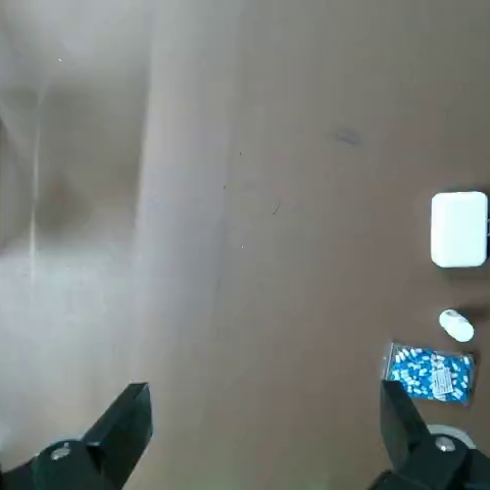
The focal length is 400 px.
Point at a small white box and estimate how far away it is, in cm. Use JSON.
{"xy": [459, 213], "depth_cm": 56.1}
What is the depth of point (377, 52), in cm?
56.4
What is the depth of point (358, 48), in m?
0.564
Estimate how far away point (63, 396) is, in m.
0.657
